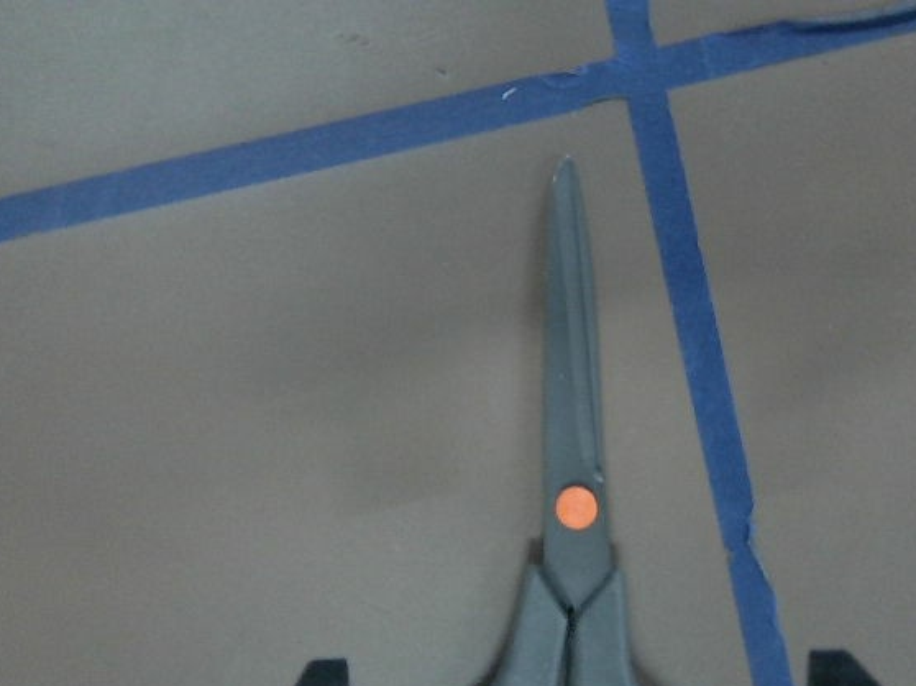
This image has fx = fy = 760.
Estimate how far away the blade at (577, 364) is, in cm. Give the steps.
True size ≈ 10.4 cm
Opposite edges: (577, 174), (577, 608)
Size in pixels = 608 - 174 = 434 px
Depth = focal length · true size / size in pixels = 760 · 10.4 / 434 = 18.2 cm
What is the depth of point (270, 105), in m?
0.179
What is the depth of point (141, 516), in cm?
18.6
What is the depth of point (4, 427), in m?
0.184
